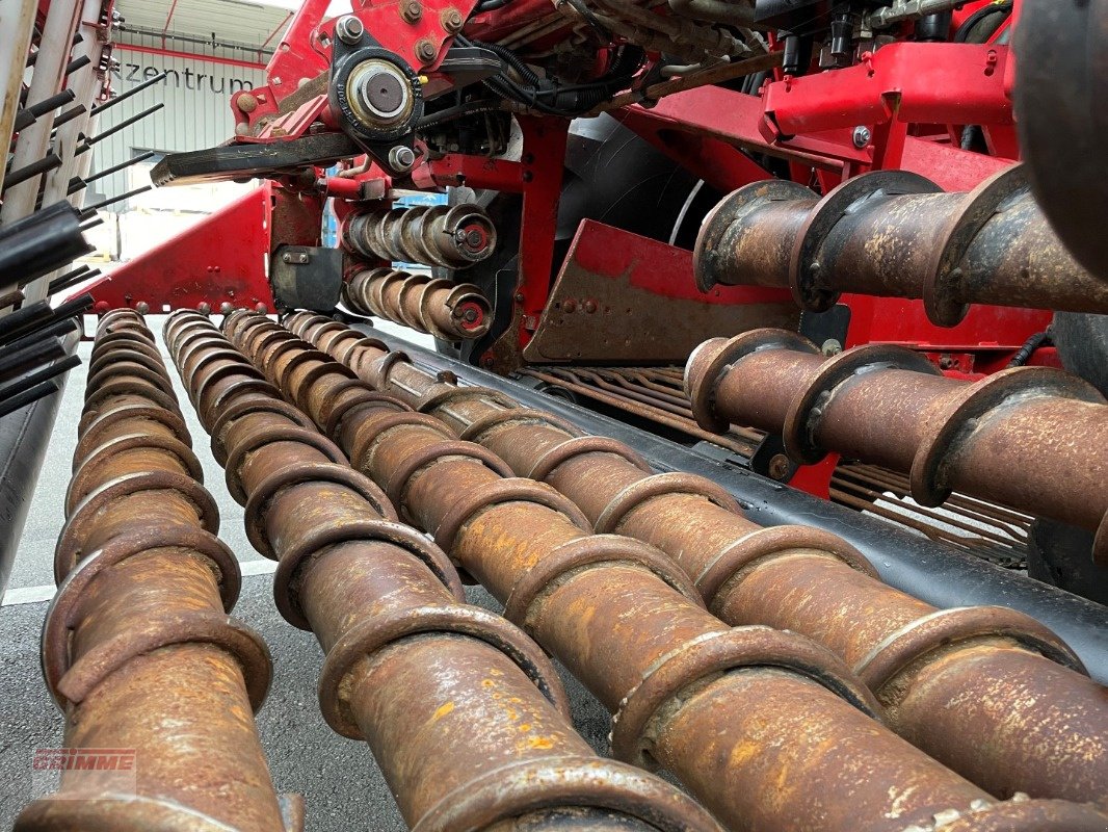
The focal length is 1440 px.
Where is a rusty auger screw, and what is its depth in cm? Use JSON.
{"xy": [420, 303], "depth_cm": 314.1}
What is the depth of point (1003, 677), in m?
1.592
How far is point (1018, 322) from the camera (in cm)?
271.5
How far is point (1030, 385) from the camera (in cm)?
176.1
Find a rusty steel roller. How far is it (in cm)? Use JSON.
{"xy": [423, 235], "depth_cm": 312.9}
